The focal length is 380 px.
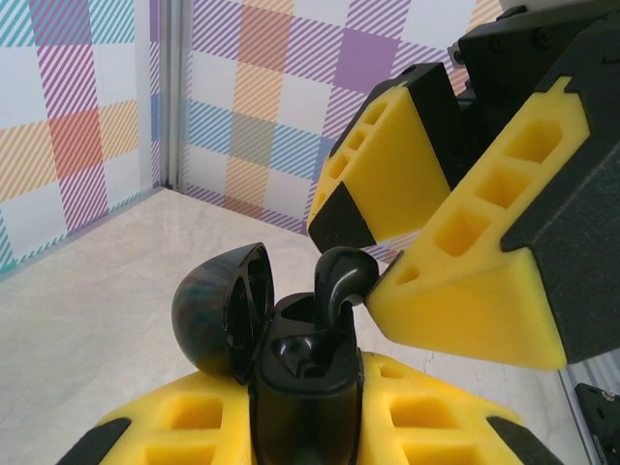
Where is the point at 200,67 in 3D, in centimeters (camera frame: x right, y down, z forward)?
(-19.1, -30.5, 69.2)

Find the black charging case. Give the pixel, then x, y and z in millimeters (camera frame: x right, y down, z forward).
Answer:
(305, 387), at (0, 26, 64)

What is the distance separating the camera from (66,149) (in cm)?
54.1

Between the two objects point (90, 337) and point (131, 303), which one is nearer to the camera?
point (90, 337)

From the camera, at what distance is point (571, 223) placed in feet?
0.210

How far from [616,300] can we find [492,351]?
2.5 cm

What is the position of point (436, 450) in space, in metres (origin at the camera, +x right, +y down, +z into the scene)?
(0.019, 0.031, 0.054)

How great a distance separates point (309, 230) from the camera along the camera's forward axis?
13.4cm

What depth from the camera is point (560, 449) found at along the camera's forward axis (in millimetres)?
413

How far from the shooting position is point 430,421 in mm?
66

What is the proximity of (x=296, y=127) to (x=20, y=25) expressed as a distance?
40.6 centimetres

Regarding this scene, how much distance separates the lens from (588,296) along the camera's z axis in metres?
0.072

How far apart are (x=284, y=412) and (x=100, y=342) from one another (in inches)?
16.84

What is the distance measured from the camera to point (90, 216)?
2.053ft

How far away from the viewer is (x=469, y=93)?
144mm

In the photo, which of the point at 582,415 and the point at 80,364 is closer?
the point at 80,364

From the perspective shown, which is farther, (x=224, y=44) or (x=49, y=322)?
(x=224, y=44)

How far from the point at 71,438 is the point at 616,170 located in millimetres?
415

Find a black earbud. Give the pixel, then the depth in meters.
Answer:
(339, 280), 0.090 meters
